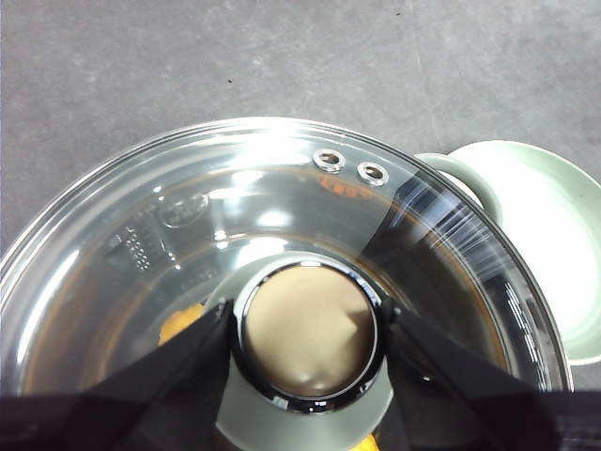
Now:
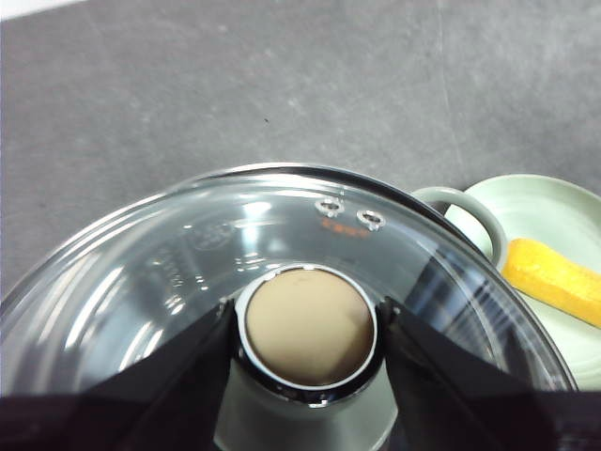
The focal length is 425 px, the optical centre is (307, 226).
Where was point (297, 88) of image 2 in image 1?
[262, 46]
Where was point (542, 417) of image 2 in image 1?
on the gripper
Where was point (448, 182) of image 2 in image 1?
[424, 150]
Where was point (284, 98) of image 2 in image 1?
[247, 56]
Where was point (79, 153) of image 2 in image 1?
[15, 118]
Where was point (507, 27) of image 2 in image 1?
out of view
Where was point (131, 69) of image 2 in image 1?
[71, 20]
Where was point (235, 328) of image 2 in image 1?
on the gripper
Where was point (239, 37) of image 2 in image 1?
out of view
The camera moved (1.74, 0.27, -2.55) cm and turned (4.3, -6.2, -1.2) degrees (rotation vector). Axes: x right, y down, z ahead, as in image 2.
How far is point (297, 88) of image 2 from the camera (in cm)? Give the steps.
Same point in image 1: (262, 46)
Lens distortion: small
Corrected for the turn = (262, 46) rotated by (-4.3, 6.2, 1.2) degrees = (312, 83)
Shift in x = 312 − 297 = 15 px
Pixels from centre = 312 − 307 = 5 px
Depth = (focal length × move right − pixels from centre × move ahead) ÷ shift = (425 × 1.74 − 5 × (-2.55)) ÷ 15 = (739.5 − (-12.75)) ÷ 15 = 752.25 ÷ 15 = 50.1 cm
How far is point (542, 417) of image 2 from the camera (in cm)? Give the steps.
Same point in image 1: it moves with the camera, so can't triangulate
Depth by eye ≈ 5.4 cm
